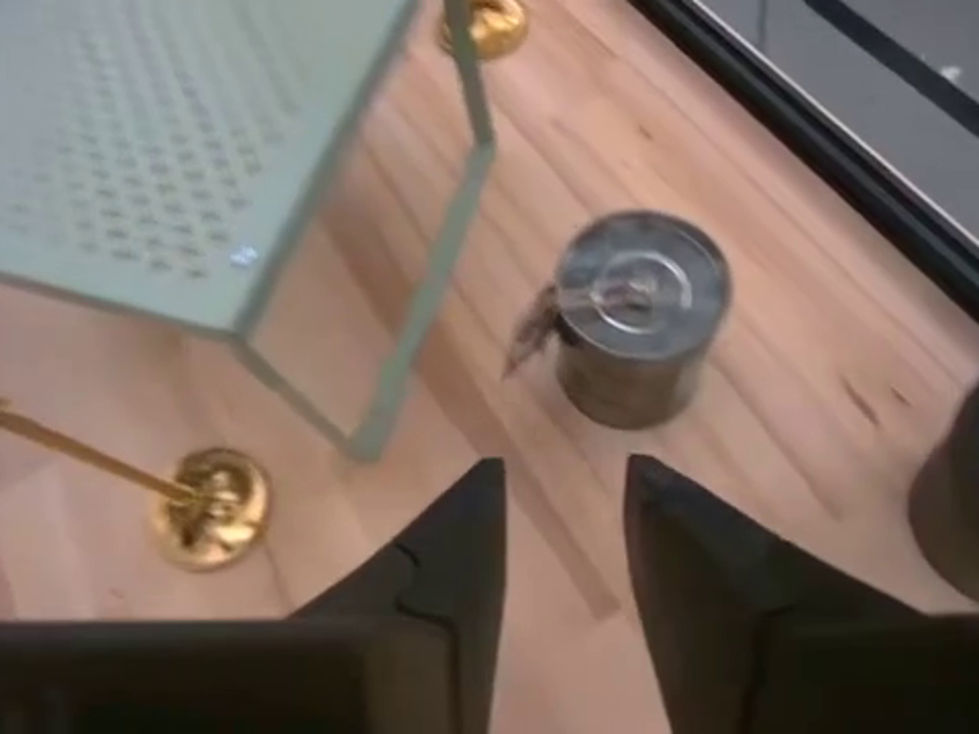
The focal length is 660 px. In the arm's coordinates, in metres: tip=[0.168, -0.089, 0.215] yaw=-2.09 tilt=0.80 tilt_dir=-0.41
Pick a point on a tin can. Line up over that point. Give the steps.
Tin can: at (641, 317)
Where the gripper would land: (586, 616)
Offset right in the image ~ 0.030 m
Offset up in the image ~ 0.115 m
Image right, in the arm's axes = (cos(yaw), sin(yaw)) = (cos(-2.09), sin(-2.09)) = (-0.496, -0.868)
Image up, in the arm's axes = (-sin(yaw), cos(yaw)) = (0.868, -0.496)
Move = offset right * image right + offset up * image up = 0.030 * (-0.496, -0.868) + 0.115 * (0.868, -0.496) = (0.085, -0.083) m
Target = tip + move = (0.168, -0.089) + (0.085, -0.083) = (0.253, -0.172) m
Length of the move = sqrt(0.085**2 + (-0.083)**2) = 0.119 m
Lined up before moving (within 0.02 m)? 0.119 >= 0.02, so no
